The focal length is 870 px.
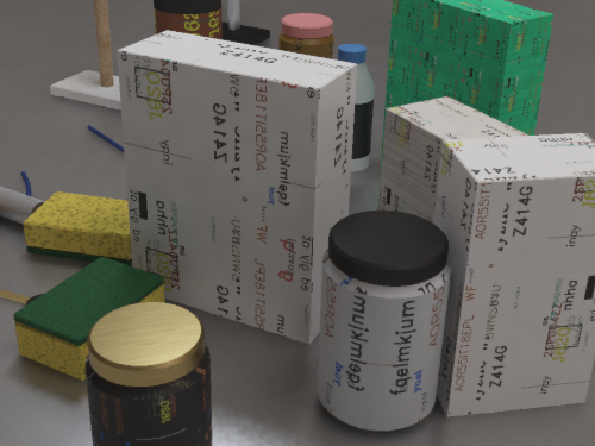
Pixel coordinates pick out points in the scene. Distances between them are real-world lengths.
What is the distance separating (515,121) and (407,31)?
0.14 meters

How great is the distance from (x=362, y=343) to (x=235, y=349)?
0.480ft

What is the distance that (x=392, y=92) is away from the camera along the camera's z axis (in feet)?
2.96

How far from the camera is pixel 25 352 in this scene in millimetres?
645

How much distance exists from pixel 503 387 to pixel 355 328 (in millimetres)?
125

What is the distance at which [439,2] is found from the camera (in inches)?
32.05

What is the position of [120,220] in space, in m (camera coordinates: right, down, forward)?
(-0.157, -0.002, 0.775)

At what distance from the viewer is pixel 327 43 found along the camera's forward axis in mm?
960

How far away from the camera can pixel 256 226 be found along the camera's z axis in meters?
0.65

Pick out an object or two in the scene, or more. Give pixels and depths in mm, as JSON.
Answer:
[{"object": "jar", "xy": [382, 319], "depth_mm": 538}, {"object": "sponge", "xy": [77, 309], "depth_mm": 641}, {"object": "box", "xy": [236, 174], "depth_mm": 634}]

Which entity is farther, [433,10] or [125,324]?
[433,10]

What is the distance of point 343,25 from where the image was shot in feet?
4.85

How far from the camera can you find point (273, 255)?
25.60 inches

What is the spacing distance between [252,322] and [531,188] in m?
0.26

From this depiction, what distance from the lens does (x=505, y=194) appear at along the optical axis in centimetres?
52.3

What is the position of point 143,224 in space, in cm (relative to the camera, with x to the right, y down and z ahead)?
(-12.3, 0.1, 69.8)
